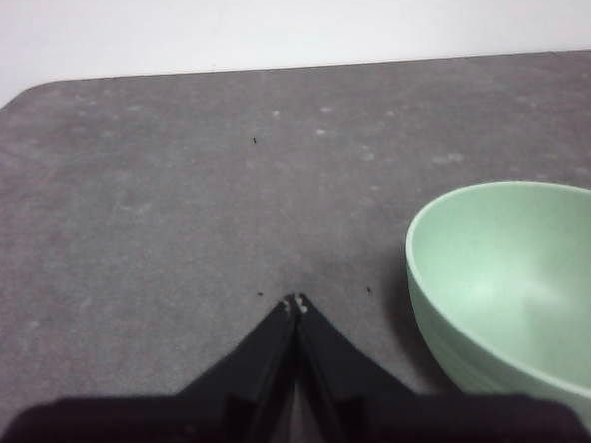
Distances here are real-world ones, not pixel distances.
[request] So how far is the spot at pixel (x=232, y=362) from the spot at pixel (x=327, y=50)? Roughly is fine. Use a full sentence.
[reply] The vector from the spot at pixel (x=232, y=362) to the spot at pixel (x=327, y=50) has a length of 74 centimeters.
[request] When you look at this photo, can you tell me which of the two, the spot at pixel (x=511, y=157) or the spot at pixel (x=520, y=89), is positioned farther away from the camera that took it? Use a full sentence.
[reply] Of the pair the spot at pixel (x=511, y=157) and the spot at pixel (x=520, y=89), the one farther out is the spot at pixel (x=520, y=89).
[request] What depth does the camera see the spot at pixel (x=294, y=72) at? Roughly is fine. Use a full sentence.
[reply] The camera's distance to the spot at pixel (x=294, y=72) comes out to 74 centimeters.
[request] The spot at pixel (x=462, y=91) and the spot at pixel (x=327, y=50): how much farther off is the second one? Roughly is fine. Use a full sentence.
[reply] In this image, the spot at pixel (x=327, y=50) is behind the spot at pixel (x=462, y=91) by roughly 13 centimeters.
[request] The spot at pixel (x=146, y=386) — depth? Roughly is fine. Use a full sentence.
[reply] From the viewpoint of this photo, the spot at pixel (x=146, y=386) is 25 centimeters away.
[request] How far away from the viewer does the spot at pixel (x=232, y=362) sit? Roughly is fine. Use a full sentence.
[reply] Relative to the camera, the spot at pixel (x=232, y=362) sits at a depth of 9 centimeters.
